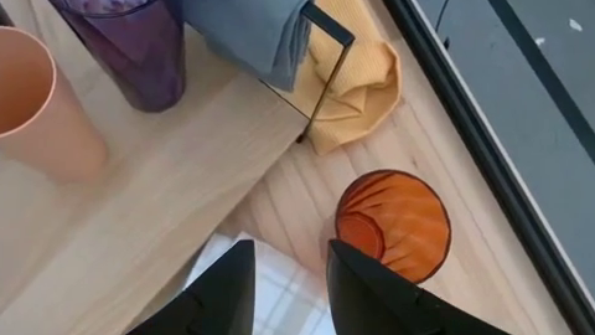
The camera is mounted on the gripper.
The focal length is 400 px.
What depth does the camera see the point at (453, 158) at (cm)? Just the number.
46.3
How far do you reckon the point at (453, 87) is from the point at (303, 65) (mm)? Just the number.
171
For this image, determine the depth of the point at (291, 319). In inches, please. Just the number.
14.2
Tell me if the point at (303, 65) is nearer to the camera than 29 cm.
No.
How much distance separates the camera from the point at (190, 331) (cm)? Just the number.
5.8
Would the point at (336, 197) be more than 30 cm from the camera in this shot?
Yes.
